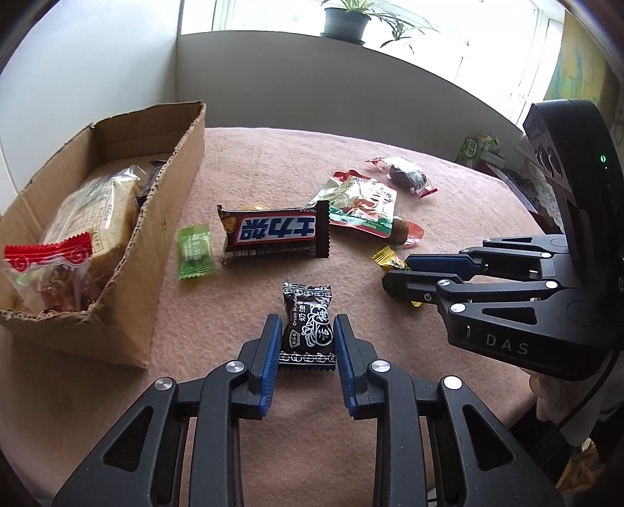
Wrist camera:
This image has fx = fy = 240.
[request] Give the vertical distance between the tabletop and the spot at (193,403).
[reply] 43 mm
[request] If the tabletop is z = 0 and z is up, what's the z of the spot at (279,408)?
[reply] 0 mm
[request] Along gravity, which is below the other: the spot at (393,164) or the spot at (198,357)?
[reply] The spot at (198,357)
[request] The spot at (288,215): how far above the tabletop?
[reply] 26 mm
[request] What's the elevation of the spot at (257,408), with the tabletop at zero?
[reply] 44 mm
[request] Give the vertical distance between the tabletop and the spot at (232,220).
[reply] 28 mm
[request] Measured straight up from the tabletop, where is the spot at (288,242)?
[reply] 15 mm
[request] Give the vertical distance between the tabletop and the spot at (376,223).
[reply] 15 mm
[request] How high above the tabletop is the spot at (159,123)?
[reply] 41 mm
